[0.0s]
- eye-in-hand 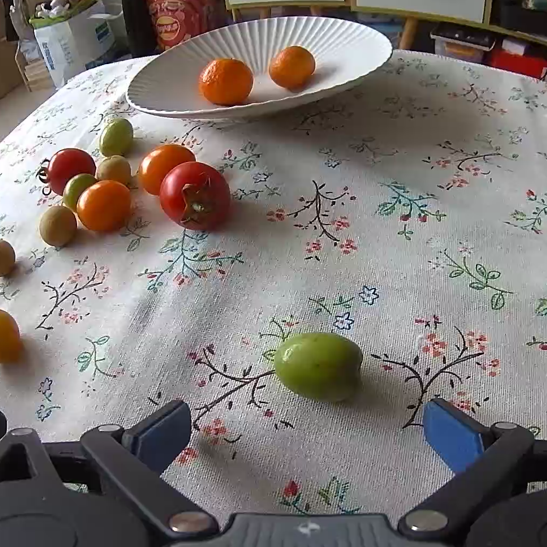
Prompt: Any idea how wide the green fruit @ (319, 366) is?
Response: 0.033 m.

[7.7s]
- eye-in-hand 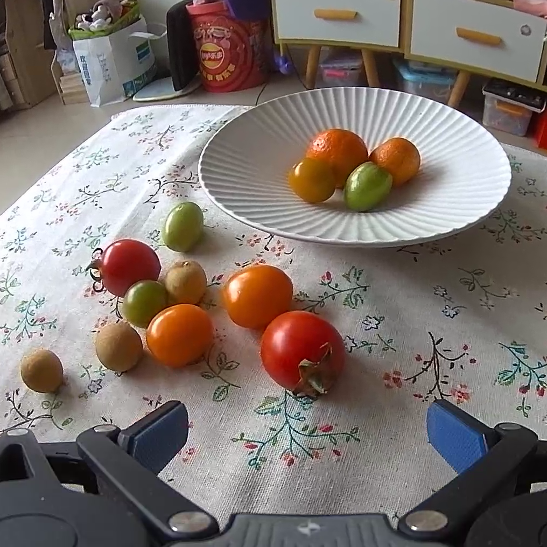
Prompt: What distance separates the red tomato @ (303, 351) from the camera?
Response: 0.166 m.

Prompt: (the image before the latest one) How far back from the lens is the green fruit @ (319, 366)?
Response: 0.144 m.

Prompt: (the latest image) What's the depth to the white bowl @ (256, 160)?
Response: 0.275 m.

